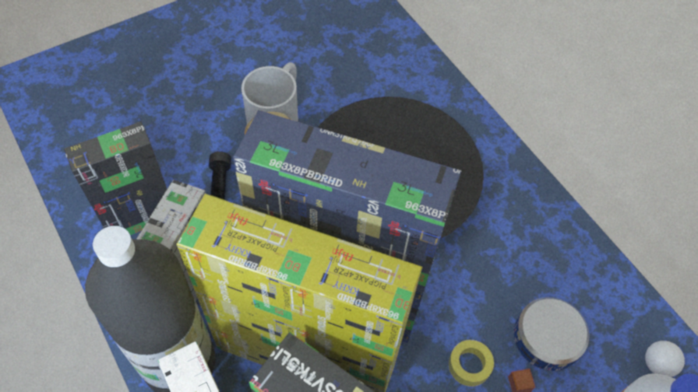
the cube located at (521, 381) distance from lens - 81.7 centimetres
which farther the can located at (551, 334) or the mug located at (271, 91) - The mug
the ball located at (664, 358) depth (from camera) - 81.9 centimetres
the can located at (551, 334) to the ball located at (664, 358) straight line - 13.2 centimetres
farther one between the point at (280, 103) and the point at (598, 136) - The point at (598, 136)
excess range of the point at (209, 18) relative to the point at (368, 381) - 39.1 centimetres
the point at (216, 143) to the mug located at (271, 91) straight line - 11.0 centimetres
